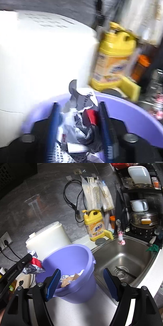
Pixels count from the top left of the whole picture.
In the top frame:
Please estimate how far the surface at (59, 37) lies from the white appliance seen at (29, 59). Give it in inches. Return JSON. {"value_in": 2.0}
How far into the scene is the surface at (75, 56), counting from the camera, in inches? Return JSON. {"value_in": 9.7}
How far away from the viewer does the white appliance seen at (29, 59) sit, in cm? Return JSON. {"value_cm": 20.5}
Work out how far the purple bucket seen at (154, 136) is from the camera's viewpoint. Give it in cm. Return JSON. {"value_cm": 23.1}
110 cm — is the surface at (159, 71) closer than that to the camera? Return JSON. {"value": true}
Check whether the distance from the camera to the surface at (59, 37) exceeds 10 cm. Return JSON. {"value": true}
